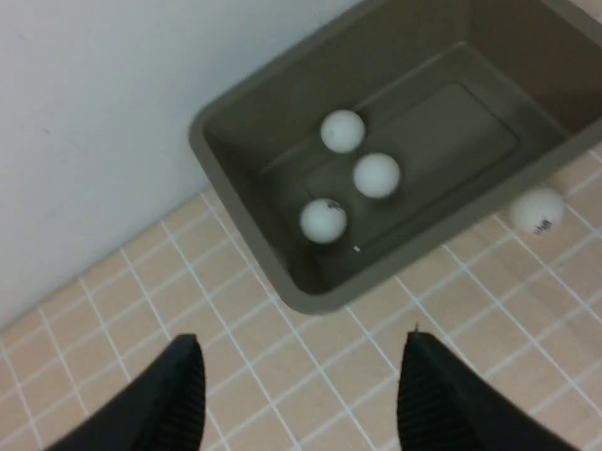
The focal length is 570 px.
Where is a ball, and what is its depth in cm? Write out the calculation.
Pixel: (343, 124)
Edge pixels: (327, 147), (358, 115)
Apparent size = √((358 - 327)² + (147 - 115)²) = 45 px
Actual size ≈ 3.9 cm
Distance from the camera = focal length × actual size / apparent size = 570 × 3.9 / 45 = 49.4 cm
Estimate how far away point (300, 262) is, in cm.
47.1
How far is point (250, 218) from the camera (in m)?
0.43
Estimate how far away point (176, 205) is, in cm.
57.3
